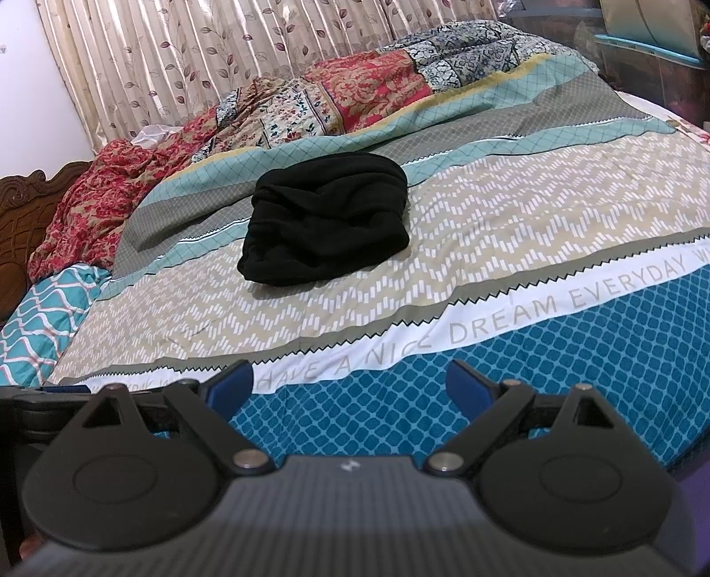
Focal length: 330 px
Measured from the camera, the curtain at [222, 58] is 1.030 m away.
From the viewpoint of this photo, the spot at [82, 191] is 0.833 m away.
The camera is separated from the spot at [491, 313] by 0.263 m.
The range from the camera to the spot at [238, 150] is 0.700 m.
As the crow flies, the spot at [579, 116] to the spot at [245, 149] is 0.720 m.
Looking at the spot at [579, 116] and the spot at [245, 149], the one further back is the spot at [245, 149].
The distance between the lens and the spot at [426, 316] is 0.292 m.
